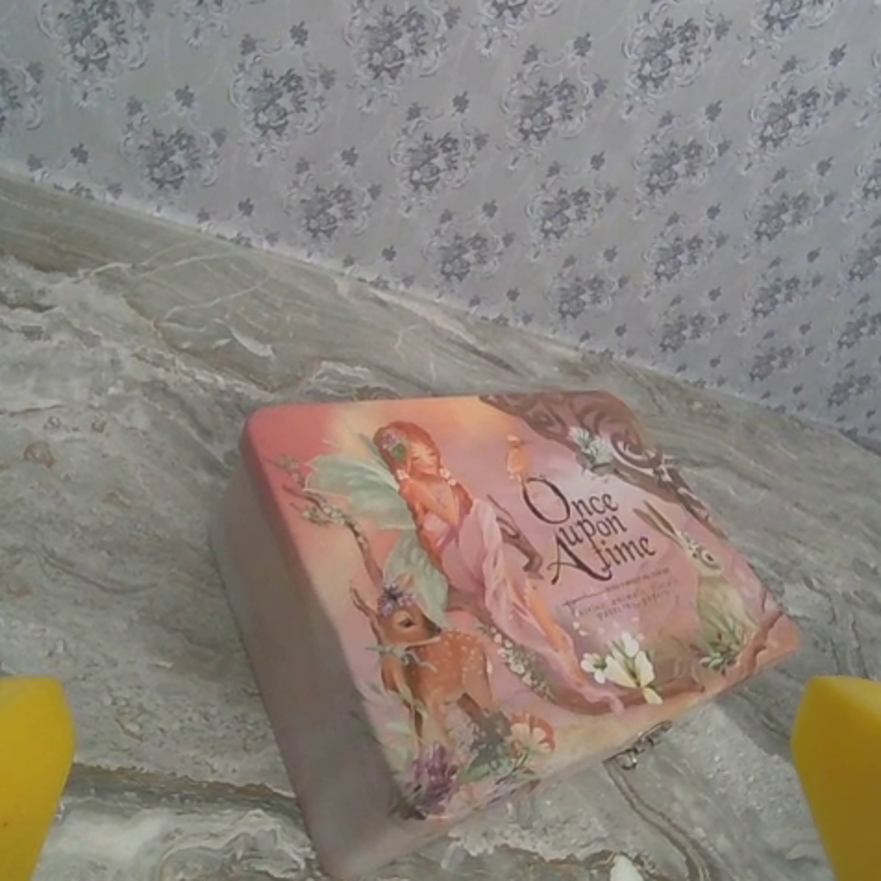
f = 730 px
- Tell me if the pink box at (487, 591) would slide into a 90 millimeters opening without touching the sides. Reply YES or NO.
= NO
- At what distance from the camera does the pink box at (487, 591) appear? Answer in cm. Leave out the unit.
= 30
